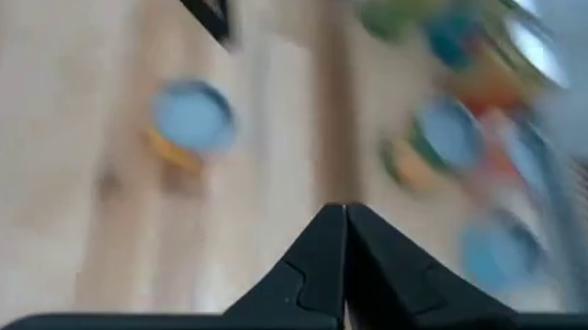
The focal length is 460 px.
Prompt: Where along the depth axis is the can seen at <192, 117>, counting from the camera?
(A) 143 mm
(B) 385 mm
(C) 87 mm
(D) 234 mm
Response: (B) 385 mm

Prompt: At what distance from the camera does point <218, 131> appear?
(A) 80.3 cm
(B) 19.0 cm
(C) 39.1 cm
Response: (C) 39.1 cm

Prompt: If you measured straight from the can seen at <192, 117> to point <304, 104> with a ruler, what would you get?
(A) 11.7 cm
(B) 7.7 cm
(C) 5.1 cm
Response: (A) 11.7 cm

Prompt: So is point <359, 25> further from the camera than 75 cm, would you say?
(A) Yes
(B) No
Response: (B) No

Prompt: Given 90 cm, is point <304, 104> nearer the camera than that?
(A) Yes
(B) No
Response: (A) Yes

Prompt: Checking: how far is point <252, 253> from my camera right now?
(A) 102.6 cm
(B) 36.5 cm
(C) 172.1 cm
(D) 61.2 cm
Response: (B) 36.5 cm

